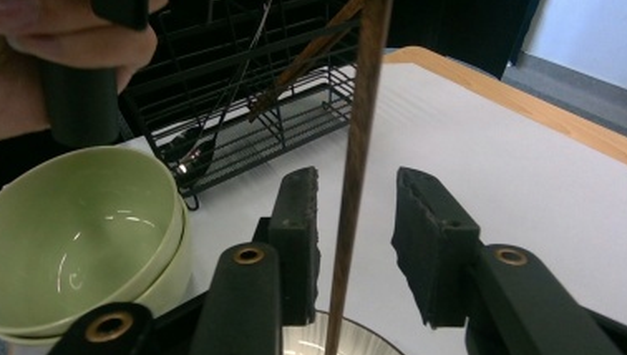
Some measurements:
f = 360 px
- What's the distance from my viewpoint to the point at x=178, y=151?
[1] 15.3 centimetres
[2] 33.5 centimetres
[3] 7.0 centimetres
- [2] 33.5 centimetres
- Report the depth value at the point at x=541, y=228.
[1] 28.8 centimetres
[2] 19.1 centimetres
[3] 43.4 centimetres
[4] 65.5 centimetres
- [1] 28.8 centimetres
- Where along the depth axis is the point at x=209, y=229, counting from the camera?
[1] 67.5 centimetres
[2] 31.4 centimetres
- [2] 31.4 centimetres
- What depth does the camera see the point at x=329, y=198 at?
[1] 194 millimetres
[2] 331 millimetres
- [2] 331 millimetres
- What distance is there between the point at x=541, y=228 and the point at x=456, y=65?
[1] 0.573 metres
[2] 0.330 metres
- [2] 0.330 metres
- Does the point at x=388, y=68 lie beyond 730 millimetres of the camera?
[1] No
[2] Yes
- [1] No
